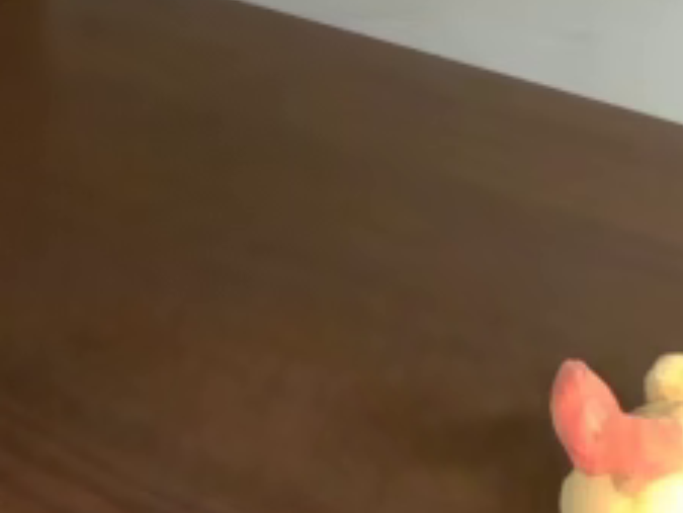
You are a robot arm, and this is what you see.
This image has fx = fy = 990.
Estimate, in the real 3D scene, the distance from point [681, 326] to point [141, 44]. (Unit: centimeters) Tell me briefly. Straight-line distance, point [681, 326] to point [141, 44]: 38.1 cm.
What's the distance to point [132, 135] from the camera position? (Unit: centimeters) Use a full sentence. The range from the camera to point [132, 135] is 53.7 cm.
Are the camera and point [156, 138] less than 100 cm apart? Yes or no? Yes.
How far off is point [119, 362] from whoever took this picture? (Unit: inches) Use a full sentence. The range from the camera to point [119, 362] is 15.2 in.
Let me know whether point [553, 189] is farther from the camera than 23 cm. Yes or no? Yes.
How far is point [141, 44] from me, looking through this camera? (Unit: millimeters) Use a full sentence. From the lens, point [141, 44] is about 637 mm away.
